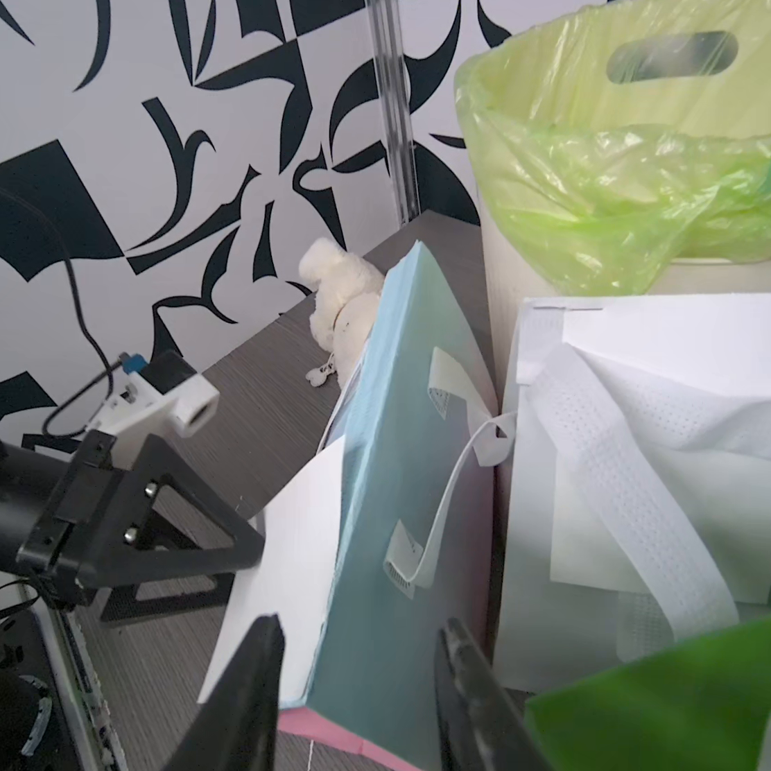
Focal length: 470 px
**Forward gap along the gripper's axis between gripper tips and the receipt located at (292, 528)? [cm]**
9.7 centimetres more.

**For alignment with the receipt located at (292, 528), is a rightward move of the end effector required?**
No

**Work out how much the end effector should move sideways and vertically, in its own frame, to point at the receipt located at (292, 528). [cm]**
Shift 3.7 centimetres to the left and 6.6 centimetres down.

